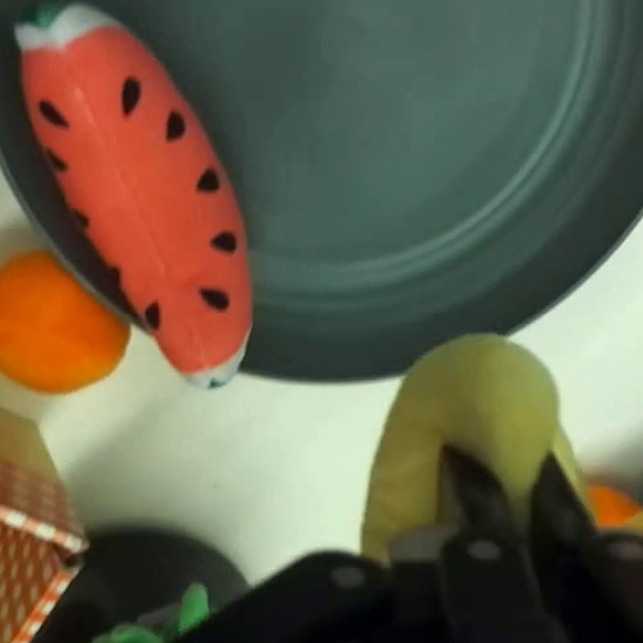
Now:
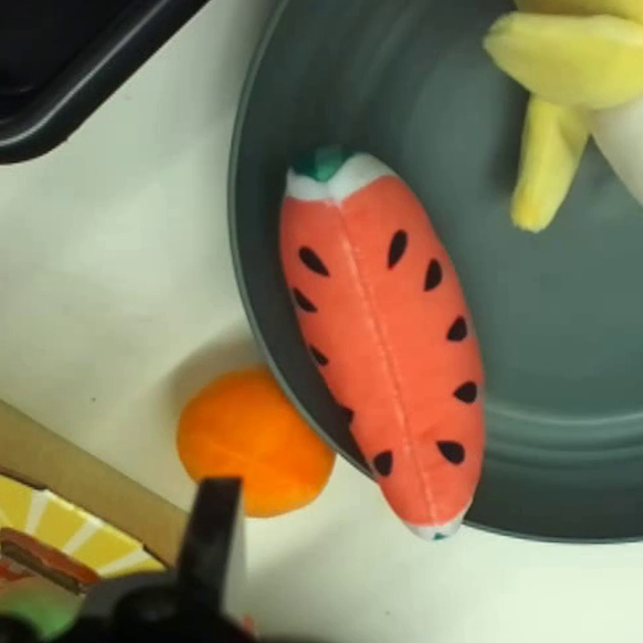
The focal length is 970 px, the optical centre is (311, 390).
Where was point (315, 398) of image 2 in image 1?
[88, 264]
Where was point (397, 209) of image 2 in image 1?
[125, 57]
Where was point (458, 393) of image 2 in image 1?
[216, 242]
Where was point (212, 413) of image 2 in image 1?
out of view
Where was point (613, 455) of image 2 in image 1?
[388, 297]
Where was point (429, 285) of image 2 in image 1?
[171, 135]
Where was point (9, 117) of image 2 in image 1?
out of view
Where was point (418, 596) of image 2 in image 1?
[241, 464]
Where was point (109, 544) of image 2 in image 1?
out of view
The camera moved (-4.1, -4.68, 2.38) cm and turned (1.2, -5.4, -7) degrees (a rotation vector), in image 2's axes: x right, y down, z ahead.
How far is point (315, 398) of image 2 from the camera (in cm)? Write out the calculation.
In image 1: (88, 264)
Lens distortion: small
Corrected for the turn = (88, 264) rotated by (-1.2, 5.4, 7) degrees = (198, 266)
Shift in y = 266 - 398 = -132 px
Pixels from centre = 266 - 390 = -124 px
Depth = (focal length × move down - pixels from centre × move ahead) / shift = (970 × (-4.68) - (-124) × 2.38) / (-132) = (-4539.6 - (-295.12)) / (-132) = -4244.48 / (-132) = 32.2 cm
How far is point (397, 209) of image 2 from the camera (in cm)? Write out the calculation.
In image 1: (125, 57)
Lens distortion: small
Corrected for the turn = (125, 57) rotated by (-1.2, 5.4, 7) degrees = (259, 69)
Shift in y = 69 - 209 = -140 px
Pixels from centre = 69 - 390 = -321 px
Depth = (focal length × move down - pixels from centre × move ahead) / shift = (970 × (-4.68) - (-321) × 2.38) / (-140) = (-4539.6 - (-763.98)) / (-140) = -3775.62 / (-140) = 27.0 cm
